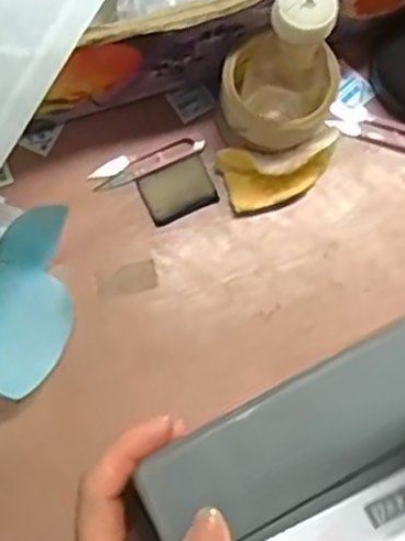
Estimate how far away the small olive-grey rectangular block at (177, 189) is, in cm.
62.8
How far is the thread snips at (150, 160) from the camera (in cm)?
64.0
